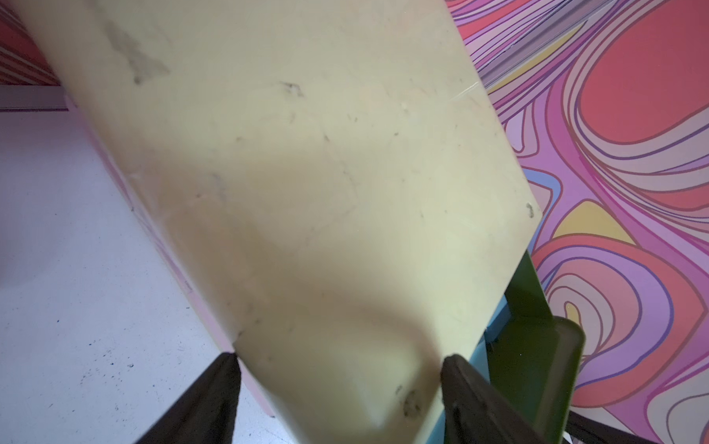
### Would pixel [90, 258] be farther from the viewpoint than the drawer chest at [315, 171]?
yes

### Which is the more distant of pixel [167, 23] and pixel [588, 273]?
pixel [588, 273]

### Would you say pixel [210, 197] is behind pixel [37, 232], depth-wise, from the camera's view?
no

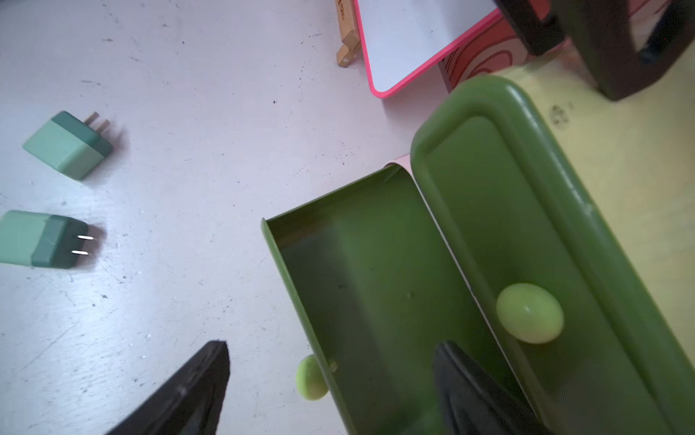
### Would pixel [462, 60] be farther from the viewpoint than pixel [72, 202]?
yes

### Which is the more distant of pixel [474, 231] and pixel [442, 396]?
pixel [474, 231]

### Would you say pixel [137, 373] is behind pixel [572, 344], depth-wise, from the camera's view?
yes

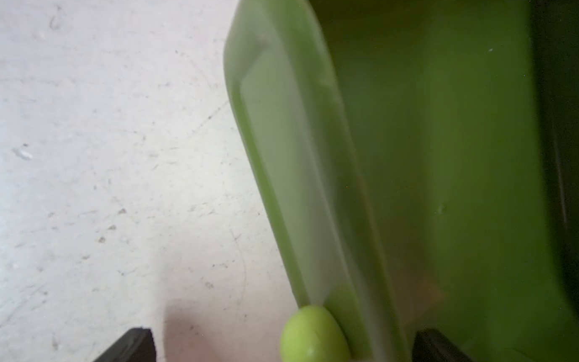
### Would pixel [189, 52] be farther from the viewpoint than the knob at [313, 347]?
yes

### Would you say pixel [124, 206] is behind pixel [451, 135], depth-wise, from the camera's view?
no

